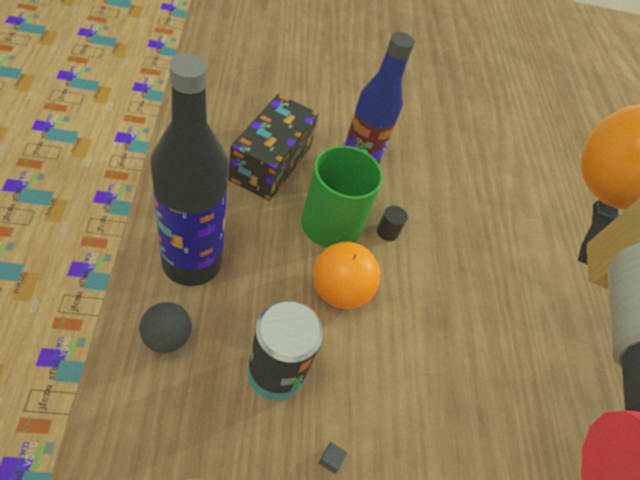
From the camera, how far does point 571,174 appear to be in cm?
91.1

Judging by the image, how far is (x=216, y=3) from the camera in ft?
3.29

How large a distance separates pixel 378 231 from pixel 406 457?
0.30 metres

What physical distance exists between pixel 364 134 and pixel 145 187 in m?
0.31

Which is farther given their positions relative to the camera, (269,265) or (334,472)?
(269,265)

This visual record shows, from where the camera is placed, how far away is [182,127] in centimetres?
47.0

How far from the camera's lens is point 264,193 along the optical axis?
29.36 inches

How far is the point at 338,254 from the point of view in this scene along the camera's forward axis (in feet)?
2.08

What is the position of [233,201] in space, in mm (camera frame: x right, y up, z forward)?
(-122, 54, 743)

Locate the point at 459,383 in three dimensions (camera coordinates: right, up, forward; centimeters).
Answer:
(17.1, -17.6, 64.8)

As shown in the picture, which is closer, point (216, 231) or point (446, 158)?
point (216, 231)

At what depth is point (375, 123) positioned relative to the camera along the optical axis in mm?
709

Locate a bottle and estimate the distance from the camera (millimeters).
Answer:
(381,100), 686 millimeters

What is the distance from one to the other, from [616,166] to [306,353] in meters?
0.30

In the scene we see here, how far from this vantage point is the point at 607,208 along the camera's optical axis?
0.44 metres

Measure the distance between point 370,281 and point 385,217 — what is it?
12.7cm

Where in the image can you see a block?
(333, 457)

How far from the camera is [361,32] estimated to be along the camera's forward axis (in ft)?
3.40

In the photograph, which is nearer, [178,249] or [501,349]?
[178,249]
